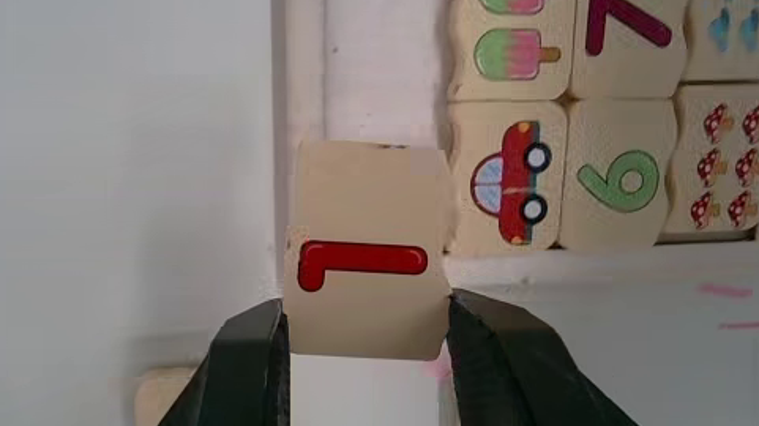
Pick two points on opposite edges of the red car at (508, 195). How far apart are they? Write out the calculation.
Real span ~ 2.7 cm
Edges: (505, 240), (515, 123)
Span in pixels = sqrt((515 - 505)**2 + (240 - 123)**2) = 117 px
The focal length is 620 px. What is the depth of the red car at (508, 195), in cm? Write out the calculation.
Depth = focal length * real span / span in pixels = 620 * 2.7 / 117 = 14.3 cm
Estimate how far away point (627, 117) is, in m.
0.15
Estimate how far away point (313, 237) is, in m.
0.10
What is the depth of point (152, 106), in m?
0.13
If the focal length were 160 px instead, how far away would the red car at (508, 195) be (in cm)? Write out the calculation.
Depth = focal length * real span / span in pixels = 160 * 2.7 / 117 = 3.7 cm
